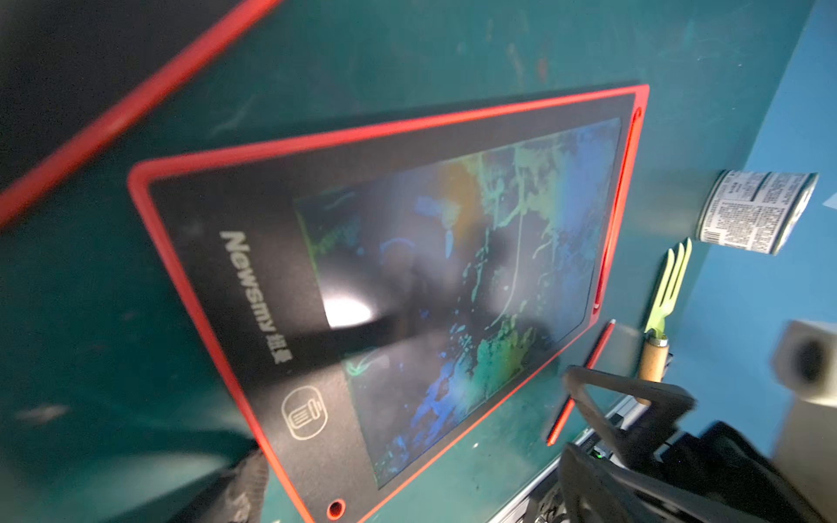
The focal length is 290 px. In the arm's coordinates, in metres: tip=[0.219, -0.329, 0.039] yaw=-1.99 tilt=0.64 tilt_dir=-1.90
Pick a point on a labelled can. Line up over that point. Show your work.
Labelled can: at (754, 208)
Where the gripper would land: (377, 401)
Gap right in the picture ≈ 0.381 m
Gap up in the picture ≈ 0.033 m
Picture right, in the arm's axes = (cos(yaw), sin(yaw)) = (cos(-1.99), sin(-1.99)) = (-0.407, -0.913)
Picture up, in the arm's axes = (-sin(yaw), cos(yaw)) = (0.913, -0.407)
Move = gap right × picture right + gap up × picture up = 0.381 × (-0.407, -0.913) + 0.033 × (0.913, -0.407) = (-0.125, -0.361) m
Goal = tip + move = (0.219, -0.329) + (-0.125, -0.361) = (0.094, -0.690) m
Distance to move = √((-0.125)² + (-0.361)²) = 0.382 m
Lined up to begin with (within 0.02 m)? 0.382 ≥ 0.02, so no
